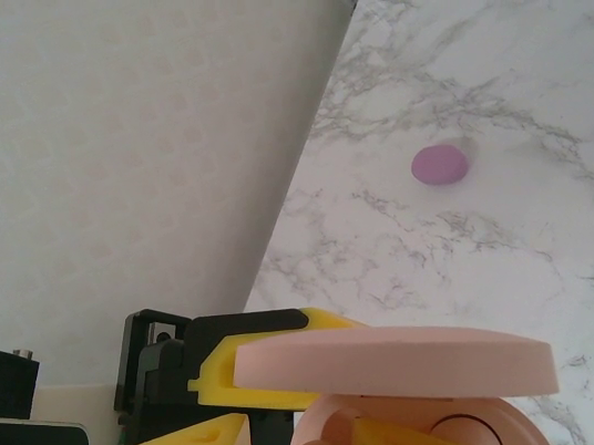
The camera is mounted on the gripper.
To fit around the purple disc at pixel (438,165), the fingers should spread 60 mm.
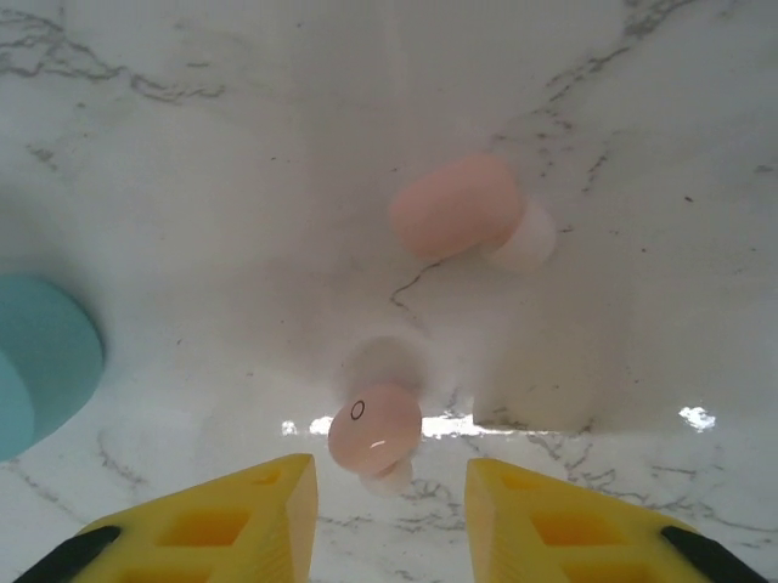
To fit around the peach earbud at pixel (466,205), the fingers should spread 15 mm.
